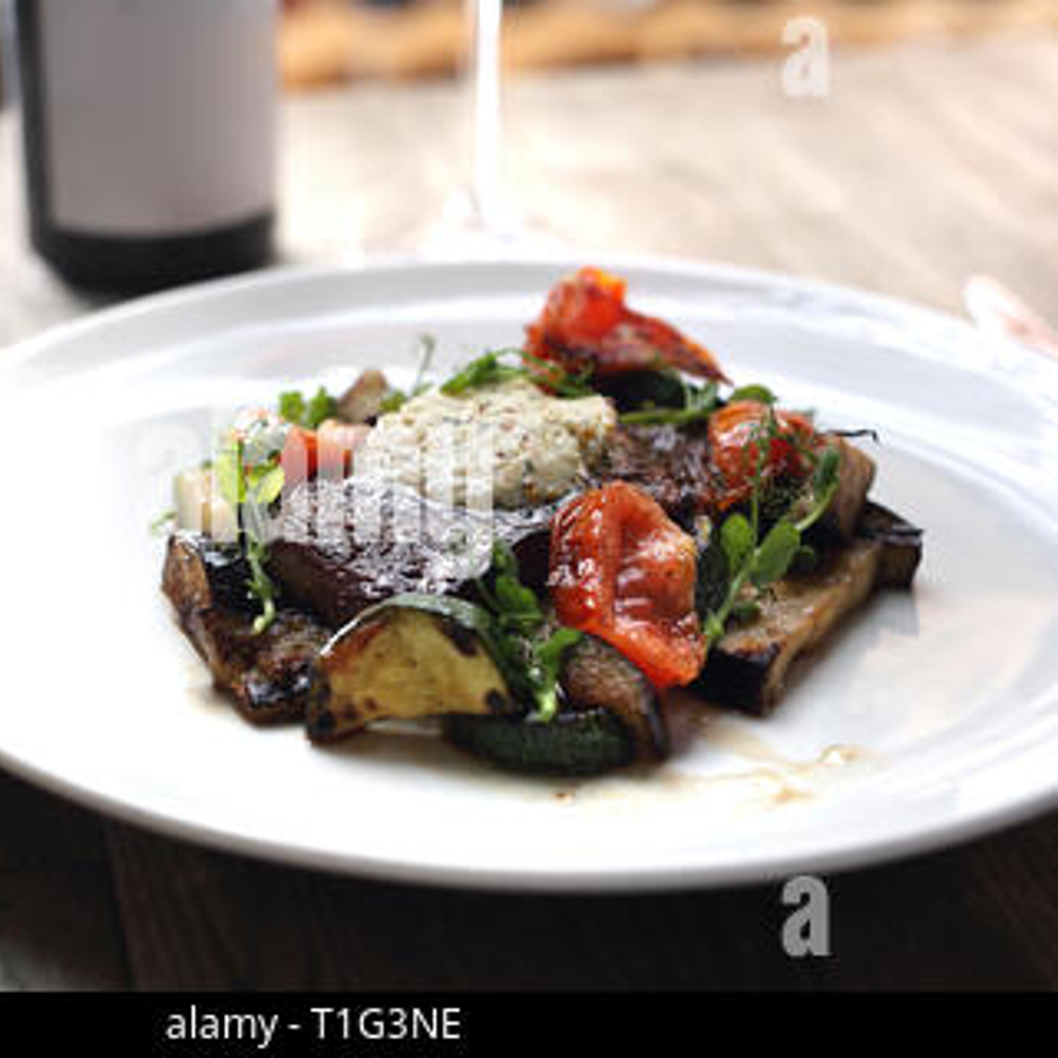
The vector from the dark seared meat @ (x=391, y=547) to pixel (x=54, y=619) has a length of 76 millimetres.
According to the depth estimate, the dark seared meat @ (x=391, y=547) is 558 millimetres from the camera.
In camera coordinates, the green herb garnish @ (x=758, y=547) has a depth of 589 millimetres.
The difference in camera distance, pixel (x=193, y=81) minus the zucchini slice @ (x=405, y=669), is 263 millimetres.
